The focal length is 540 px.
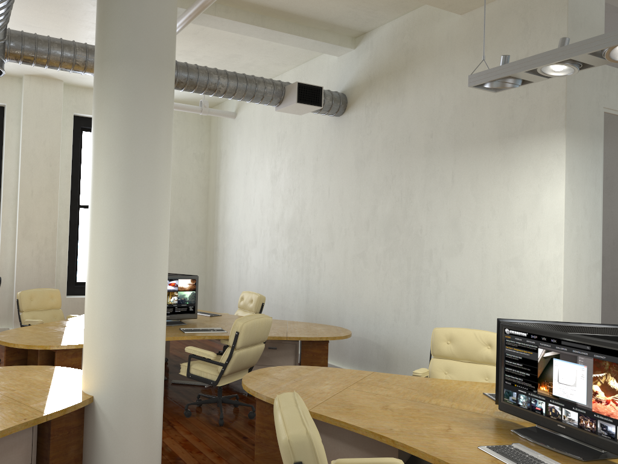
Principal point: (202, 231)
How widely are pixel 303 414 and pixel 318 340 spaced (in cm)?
362

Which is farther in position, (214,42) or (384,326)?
(214,42)

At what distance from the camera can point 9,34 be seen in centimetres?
528

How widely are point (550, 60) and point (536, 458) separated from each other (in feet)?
7.90

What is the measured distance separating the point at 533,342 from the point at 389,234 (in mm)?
3564

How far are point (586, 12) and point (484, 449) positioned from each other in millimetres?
4198

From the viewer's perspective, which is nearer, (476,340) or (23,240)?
(476,340)

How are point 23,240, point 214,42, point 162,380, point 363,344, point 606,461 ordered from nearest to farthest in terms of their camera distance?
point 606,461 < point 162,380 < point 363,344 < point 214,42 < point 23,240

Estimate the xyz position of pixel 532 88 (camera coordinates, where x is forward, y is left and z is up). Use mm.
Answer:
(4838, -2988, 1296)

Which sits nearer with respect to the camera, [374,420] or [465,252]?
[374,420]

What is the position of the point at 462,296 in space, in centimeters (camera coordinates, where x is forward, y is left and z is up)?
(541, -263, -65)

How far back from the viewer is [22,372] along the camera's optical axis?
373cm

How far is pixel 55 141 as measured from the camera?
928cm

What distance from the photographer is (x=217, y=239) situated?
10354mm

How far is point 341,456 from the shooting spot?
3.28m

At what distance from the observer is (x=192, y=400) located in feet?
18.8

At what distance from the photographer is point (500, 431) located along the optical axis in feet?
9.30

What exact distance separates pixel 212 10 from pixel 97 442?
4836mm

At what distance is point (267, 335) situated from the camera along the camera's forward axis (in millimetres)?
5252

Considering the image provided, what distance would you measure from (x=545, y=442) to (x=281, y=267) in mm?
5740

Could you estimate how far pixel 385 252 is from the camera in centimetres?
637

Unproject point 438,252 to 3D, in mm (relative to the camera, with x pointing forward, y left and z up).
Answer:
(5693, -2514, -221)

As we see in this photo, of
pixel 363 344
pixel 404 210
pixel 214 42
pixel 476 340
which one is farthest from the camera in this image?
pixel 214 42
